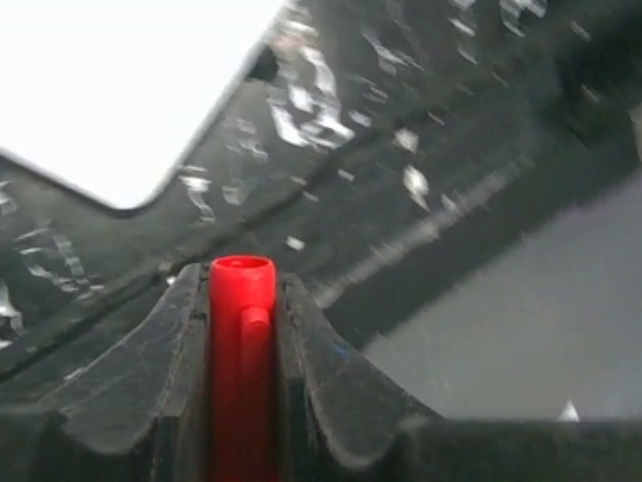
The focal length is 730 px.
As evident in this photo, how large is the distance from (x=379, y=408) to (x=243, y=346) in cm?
3.9

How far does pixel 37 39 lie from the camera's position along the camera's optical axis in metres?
0.265

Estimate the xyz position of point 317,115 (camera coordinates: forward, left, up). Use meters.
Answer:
(0.431, 0.003, 0.075)

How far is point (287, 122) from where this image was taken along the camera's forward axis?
0.423m

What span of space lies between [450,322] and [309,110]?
0.623ft

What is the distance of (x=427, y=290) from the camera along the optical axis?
1.654 feet

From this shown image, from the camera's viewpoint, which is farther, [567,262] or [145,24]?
[567,262]

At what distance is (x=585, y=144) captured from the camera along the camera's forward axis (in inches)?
20.97

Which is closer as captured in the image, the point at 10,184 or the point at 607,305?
the point at 10,184

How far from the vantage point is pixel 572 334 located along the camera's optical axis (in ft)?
1.905

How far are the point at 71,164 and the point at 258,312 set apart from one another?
226mm

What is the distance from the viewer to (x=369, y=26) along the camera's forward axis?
430 mm

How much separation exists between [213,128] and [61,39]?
13.7 centimetres

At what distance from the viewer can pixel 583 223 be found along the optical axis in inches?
21.85

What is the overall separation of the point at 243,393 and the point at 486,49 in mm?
403

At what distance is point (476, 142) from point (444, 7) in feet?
0.303

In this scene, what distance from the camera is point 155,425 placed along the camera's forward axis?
0.072 meters

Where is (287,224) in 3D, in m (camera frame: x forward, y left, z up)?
(0.443, 0.021, 0.010)

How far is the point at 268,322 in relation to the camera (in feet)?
0.383

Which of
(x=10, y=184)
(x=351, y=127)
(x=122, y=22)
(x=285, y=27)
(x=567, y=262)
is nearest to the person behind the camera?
(x=122, y=22)

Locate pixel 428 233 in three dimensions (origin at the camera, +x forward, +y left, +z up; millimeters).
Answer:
(491, -70, 6)

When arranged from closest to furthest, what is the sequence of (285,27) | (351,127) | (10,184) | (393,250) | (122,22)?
(122,22) < (10,184) < (285,27) < (351,127) < (393,250)

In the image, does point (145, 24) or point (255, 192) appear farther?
point (255, 192)
